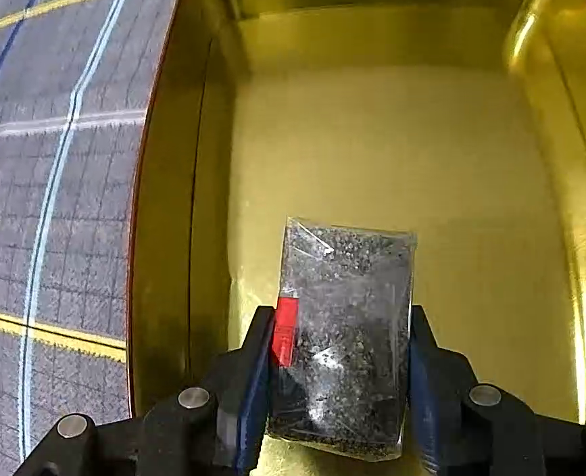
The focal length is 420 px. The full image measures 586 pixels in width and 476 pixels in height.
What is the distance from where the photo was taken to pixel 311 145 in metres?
0.173

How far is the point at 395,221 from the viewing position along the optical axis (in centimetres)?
15.9

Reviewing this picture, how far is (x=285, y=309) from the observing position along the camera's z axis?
4.25 inches

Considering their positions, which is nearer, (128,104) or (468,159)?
(468,159)

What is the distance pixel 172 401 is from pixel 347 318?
0.049 meters

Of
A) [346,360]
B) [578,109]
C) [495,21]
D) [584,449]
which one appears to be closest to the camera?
[584,449]

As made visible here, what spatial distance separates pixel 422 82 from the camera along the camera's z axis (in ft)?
0.569

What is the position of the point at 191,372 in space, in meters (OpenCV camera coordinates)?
(-0.039, 0.051, 0.148)

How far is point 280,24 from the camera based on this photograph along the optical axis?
19.3 centimetres

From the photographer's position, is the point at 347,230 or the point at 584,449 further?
the point at 347,230

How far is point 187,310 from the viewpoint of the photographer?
15.4 centimetres

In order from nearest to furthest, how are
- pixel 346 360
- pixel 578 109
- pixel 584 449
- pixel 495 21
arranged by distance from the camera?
pixel 584 449, pixel 346 360, pixel 578 109, pixel 495 21

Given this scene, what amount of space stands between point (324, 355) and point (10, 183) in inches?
8.03

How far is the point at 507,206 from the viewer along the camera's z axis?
0.154m

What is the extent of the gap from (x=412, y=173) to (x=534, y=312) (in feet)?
0.248

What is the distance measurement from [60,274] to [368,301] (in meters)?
0.149

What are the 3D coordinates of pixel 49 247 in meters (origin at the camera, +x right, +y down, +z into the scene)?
(-0.122, 0.007, 0.182)

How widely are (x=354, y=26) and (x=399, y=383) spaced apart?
168 mm

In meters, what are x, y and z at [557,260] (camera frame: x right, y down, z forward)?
(0.107, 0.011, 0.144)

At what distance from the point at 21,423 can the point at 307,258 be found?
0.571 ft

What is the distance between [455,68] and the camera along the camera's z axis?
17.3 cm

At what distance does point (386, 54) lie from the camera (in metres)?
0.180

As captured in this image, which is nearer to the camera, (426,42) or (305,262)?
(305,262)
